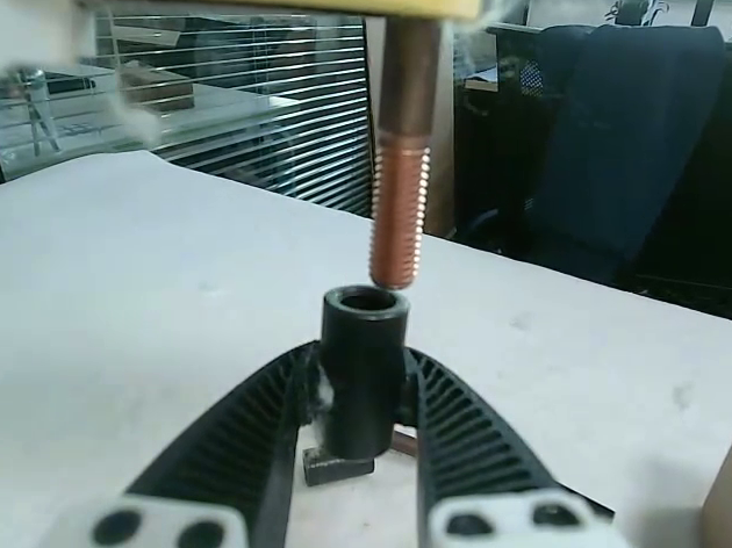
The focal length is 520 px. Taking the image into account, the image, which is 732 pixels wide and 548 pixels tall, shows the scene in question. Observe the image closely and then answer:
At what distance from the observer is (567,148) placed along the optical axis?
0.57m

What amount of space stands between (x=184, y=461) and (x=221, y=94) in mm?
1184

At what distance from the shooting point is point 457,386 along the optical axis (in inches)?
4.63

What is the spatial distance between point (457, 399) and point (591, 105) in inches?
20.14

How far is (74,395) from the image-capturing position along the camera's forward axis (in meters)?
0.33

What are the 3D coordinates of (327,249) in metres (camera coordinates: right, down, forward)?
(-0.038, -0.025, 0.517)

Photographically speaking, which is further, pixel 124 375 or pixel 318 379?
pixel 124 375

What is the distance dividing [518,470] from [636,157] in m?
0.53

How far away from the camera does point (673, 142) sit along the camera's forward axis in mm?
513

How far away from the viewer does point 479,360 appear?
371mm

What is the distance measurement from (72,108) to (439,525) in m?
1.01

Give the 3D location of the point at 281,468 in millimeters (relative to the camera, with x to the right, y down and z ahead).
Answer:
(-16, 37, 101)

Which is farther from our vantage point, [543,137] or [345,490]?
[543,137]

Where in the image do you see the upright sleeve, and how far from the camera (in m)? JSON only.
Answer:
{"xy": [364, 336], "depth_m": 0.121}

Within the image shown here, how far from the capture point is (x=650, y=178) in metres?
0.54

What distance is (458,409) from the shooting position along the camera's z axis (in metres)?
0.11

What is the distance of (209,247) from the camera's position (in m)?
0.51

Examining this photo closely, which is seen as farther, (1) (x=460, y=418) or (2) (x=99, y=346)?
(2) (x=99, y=346)
